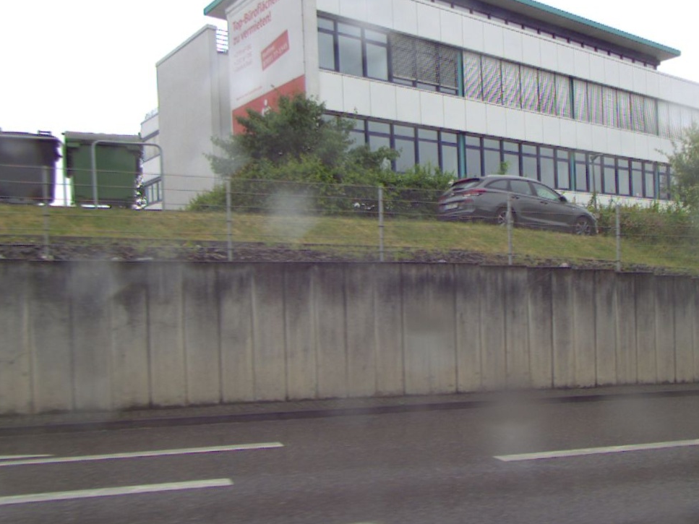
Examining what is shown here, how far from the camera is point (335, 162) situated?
20756 mm

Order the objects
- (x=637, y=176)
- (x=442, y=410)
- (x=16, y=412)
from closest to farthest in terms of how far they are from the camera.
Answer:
1. (x=16, y=412)
2. (x=442, y=410)
3. (x=637, y=176)

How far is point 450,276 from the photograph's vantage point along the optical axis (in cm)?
1204

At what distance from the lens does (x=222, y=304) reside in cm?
1047

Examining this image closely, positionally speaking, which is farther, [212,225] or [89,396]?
[212,225]

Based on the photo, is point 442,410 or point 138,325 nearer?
point 138,325

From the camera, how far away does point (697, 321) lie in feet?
46.4

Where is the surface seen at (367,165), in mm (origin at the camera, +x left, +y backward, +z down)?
(-525, -20615, -2631)

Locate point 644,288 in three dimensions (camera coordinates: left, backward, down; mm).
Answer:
(-5742, -13675, 505)

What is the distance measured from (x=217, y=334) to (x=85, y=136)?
471 cm

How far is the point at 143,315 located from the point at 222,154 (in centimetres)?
1307

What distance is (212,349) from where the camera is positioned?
34.2ft

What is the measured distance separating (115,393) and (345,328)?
3536 millimetres

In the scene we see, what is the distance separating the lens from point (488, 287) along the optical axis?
12.3 m

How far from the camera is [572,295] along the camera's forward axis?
42.6ft

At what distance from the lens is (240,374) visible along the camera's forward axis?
1057 centimetres

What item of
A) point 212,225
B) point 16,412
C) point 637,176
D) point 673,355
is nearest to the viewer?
point 16,412

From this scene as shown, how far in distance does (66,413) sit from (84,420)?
54 cm

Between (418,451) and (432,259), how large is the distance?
3.06 m

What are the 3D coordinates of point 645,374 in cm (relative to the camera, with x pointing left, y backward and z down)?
(-581, -1362, 210)

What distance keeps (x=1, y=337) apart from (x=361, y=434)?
5.34 meters

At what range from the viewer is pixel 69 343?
9.67 m

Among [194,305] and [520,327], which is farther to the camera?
[520,327]
